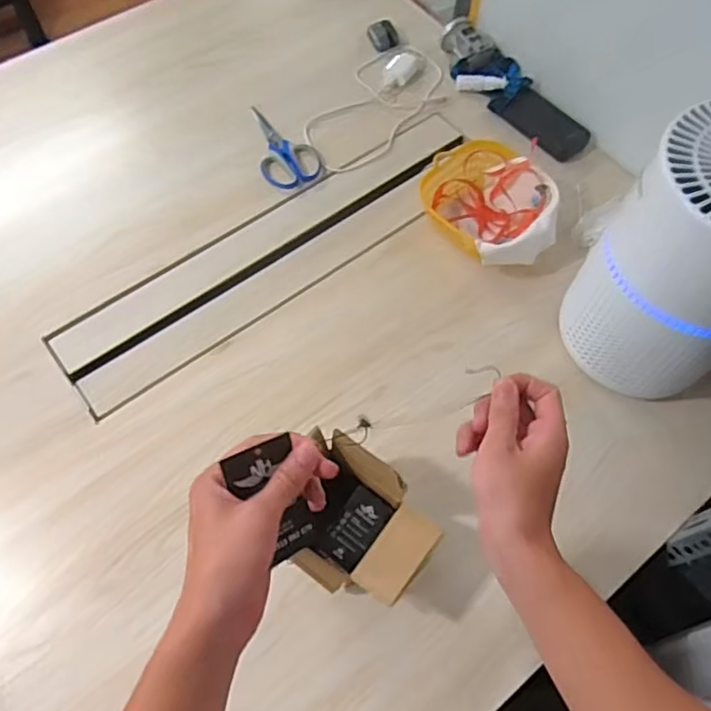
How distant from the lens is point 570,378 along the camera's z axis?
81.1cm

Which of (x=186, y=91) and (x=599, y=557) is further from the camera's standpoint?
(x=186, y=91)

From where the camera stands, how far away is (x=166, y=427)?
76.6cm

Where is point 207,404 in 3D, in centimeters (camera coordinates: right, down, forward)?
(-18.5, 6.2, 77.9)

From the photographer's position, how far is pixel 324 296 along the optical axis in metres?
0.844

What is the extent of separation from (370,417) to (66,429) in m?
0.370

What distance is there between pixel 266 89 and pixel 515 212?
1.484 ft

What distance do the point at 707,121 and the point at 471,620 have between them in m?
0.555

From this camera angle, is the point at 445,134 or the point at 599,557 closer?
the point at 599,557

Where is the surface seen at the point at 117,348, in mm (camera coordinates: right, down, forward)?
(-311, -9, 814)

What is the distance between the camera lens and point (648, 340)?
0.772 meters

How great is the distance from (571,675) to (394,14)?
105.3 cm

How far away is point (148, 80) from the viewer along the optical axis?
39.13 inches

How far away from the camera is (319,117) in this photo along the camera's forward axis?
100.1cm

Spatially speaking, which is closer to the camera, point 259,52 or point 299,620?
point 299,620

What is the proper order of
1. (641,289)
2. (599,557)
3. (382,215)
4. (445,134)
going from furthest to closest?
(445,134) → (382,215) → (599,557) → (641,289)

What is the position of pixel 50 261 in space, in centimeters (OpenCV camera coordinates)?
(-41.9, -13.0, 85.7)

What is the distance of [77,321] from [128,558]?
318 mm

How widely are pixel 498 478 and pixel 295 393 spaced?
41.4 centimetres

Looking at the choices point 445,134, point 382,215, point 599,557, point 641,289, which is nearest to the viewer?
point 641,289

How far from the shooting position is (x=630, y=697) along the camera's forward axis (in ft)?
1.201

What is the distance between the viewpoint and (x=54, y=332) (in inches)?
32.10

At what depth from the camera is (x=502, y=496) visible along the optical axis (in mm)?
410
